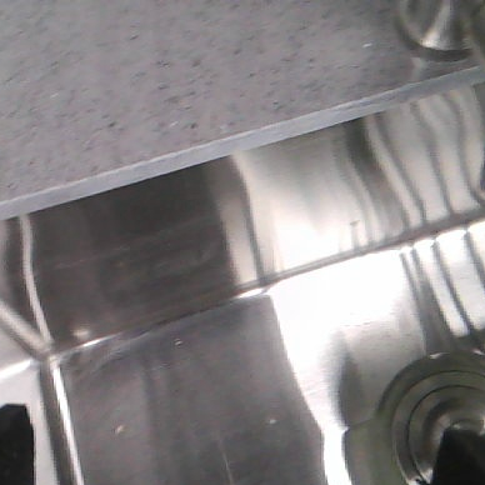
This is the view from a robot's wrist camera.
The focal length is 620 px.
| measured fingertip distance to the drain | 0.43 m. |
